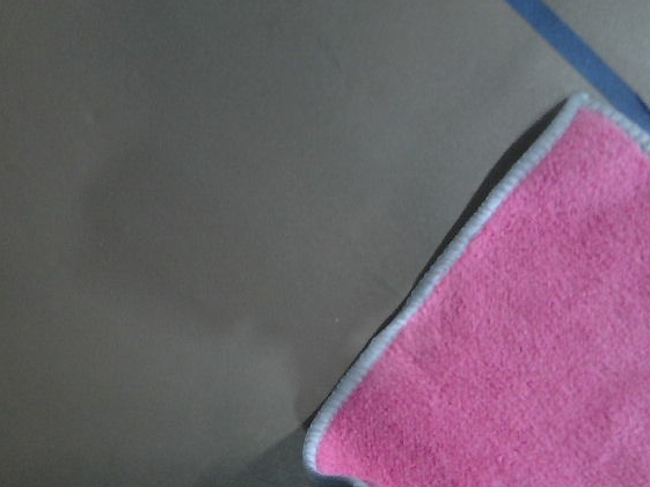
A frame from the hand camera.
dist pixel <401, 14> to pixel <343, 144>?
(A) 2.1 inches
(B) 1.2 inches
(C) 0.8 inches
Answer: (A) 2.1 inches
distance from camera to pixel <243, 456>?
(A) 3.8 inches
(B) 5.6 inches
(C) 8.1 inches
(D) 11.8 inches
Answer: (C) 8.1 inches
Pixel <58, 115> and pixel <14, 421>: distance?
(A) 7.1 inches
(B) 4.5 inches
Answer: (B) 4.5 inches
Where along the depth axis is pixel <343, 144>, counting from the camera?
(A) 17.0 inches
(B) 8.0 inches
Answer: (B) 8.0 inches
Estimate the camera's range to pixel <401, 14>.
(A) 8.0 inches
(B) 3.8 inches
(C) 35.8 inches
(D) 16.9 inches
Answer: (A) 8.0 inches
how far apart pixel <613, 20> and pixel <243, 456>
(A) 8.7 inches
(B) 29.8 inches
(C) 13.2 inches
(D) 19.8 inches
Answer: (A) 8.7 inches
